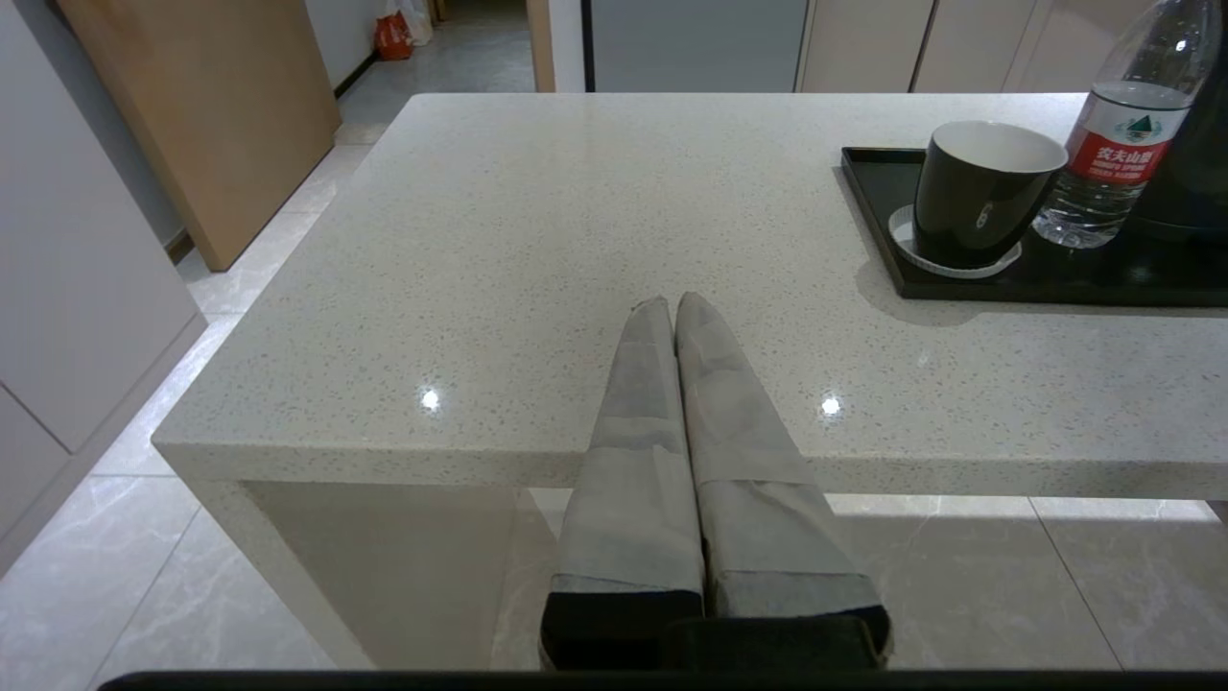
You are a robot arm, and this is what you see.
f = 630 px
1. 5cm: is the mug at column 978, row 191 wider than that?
yes
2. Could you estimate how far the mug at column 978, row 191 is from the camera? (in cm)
43.9cm
